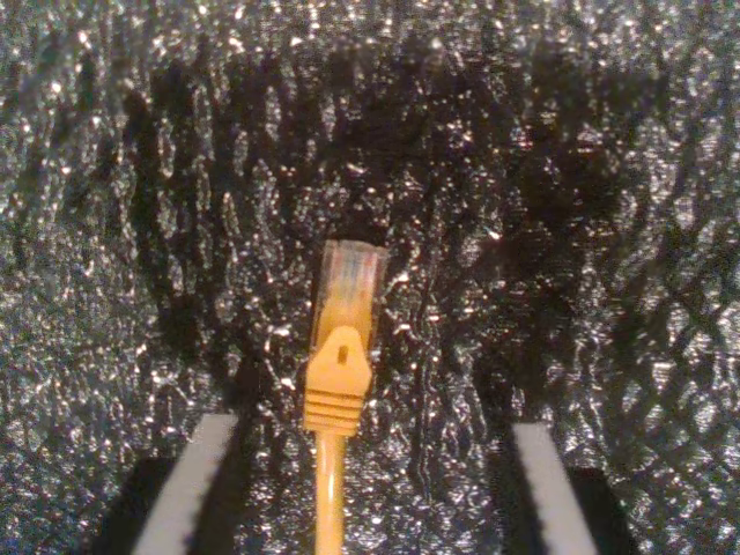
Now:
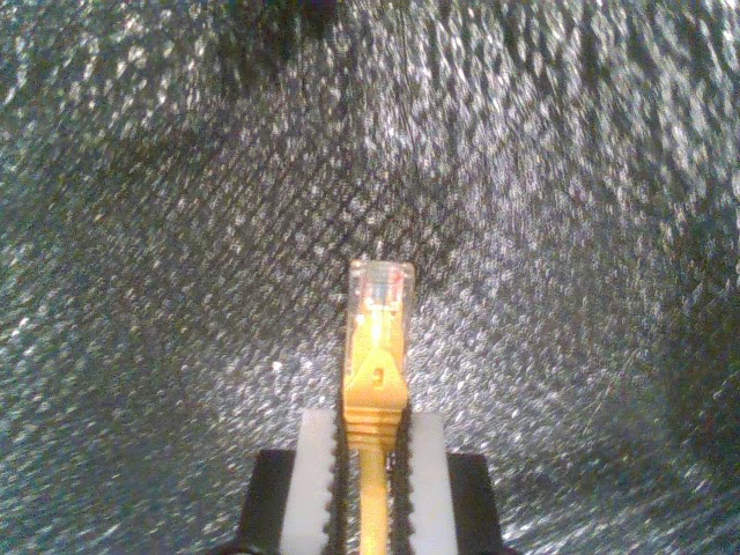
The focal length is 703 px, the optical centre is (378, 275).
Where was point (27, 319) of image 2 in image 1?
out of view
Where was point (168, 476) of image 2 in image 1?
out of view
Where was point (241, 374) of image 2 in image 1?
out of view
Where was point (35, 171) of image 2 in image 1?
out of view
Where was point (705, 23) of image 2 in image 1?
out of view
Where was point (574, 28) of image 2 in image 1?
out of view
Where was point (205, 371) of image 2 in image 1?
out of view
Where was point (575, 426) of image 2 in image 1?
out of view
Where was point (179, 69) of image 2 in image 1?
out of view
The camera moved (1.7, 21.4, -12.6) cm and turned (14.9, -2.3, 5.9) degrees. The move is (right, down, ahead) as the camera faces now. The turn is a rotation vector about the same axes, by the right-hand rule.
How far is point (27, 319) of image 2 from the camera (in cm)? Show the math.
Match in image 1: out of view, so can't triangulate
Estimated depth ≈ 29.4 cm
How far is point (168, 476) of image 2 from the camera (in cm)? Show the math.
Match in image 1: out of view, so can't triangulate
Estimated depth ≈ 30.7 cm
